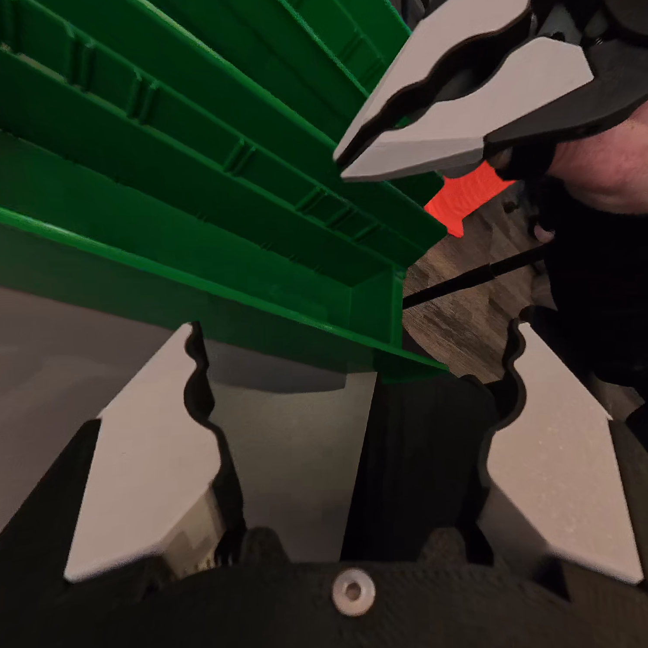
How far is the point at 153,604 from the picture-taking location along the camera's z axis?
0.047 m

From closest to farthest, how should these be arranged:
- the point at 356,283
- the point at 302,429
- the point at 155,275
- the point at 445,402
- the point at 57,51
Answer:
the point at 155,275
the point at 57,51
the point at 302,429
the point at 356,283
the point at 445,402

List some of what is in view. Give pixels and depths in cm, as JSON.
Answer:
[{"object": "pale table", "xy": [6, 361], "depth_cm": 17.7}]

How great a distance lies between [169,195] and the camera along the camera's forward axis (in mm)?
232

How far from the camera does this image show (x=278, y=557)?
55mm

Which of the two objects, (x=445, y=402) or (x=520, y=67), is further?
(x=445, y=402)

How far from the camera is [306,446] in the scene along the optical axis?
253 mm

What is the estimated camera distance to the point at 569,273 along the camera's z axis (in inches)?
11.00

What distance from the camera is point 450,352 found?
153.6 cm

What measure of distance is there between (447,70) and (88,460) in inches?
7.38

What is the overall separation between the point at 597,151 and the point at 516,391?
0.476 feet

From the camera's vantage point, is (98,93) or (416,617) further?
(98,93)

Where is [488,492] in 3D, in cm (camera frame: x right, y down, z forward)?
(3.2, 3.3, 6.2)

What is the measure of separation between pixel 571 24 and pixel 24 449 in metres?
0.296

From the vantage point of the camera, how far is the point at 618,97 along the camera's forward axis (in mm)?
122

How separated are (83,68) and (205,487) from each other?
18.7 centimetres

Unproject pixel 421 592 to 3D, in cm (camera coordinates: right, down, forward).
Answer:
(1.4, 3.8, 4.5)

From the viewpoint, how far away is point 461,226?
5.824ft
